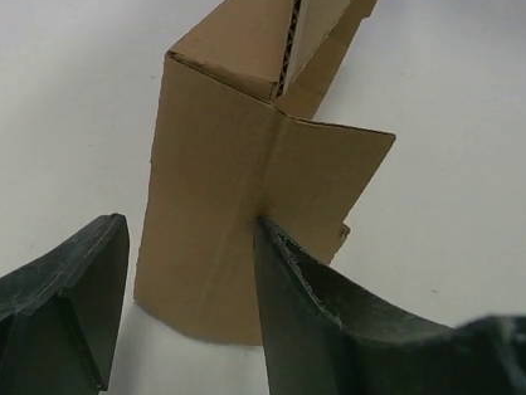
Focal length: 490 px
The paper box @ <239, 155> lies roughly 0.030 m from the fingertips.
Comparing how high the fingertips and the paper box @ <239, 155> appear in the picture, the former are lower.
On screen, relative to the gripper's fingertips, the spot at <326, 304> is lower.
